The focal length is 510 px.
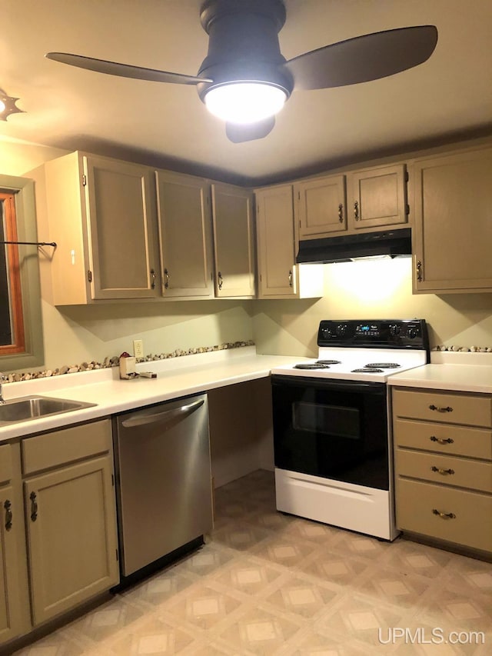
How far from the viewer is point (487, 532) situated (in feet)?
8.12

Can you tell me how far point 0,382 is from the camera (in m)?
2.45

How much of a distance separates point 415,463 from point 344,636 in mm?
975

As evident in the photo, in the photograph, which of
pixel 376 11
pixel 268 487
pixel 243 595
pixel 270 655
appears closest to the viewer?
pixel 376 11

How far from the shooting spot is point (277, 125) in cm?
263

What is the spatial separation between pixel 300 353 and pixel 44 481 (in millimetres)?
2171

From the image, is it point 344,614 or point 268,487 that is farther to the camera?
point 268,487

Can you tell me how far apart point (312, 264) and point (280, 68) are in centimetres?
207

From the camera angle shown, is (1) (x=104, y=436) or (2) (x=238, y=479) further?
(2) (x=238, y=479)

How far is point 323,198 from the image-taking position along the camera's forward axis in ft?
10.7

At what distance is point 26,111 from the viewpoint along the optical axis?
229 centimetres

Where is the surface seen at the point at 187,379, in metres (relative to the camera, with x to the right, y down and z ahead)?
(-0.33, 0.29, 2.90)

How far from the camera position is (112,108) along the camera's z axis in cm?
230

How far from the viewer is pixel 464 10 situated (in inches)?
64.4

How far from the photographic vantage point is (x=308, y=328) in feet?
12.3

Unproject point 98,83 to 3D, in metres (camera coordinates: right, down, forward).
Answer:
(-0.58, -0.97, 2.04)

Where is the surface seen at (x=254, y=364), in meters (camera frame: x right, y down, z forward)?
(0.06, 0.25, 3.44)

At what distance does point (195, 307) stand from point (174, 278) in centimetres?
61

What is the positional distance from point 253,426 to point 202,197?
181 cm

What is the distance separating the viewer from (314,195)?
3.30 metres

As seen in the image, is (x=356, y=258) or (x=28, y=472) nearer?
(x=28, y=472)

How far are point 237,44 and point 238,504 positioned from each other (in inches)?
107

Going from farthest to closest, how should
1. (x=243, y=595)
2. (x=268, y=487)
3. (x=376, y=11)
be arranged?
1. (x=268, y=487)
2. (x=243, y=595)
3. (x=376, y=11)
